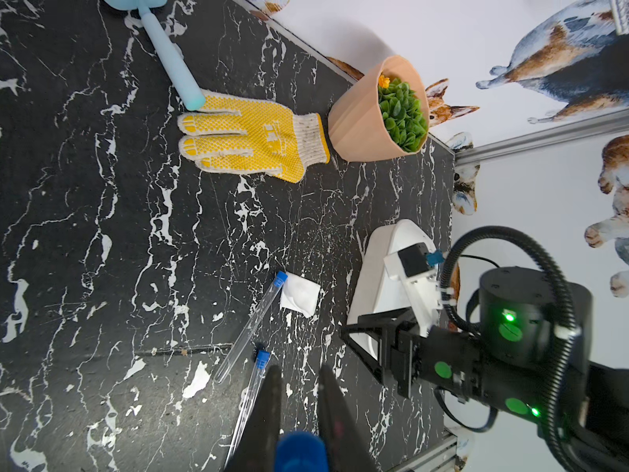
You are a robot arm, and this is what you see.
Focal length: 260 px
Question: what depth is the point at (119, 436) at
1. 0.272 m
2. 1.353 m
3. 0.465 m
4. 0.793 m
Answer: 1.

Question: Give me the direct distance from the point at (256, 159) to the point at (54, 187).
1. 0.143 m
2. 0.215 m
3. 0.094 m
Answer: 2.

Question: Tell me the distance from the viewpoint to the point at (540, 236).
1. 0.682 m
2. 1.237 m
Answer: 1.

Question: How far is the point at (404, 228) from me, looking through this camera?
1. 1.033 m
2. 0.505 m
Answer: 2.

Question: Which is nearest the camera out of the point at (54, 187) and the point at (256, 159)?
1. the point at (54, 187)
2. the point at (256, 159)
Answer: 1.

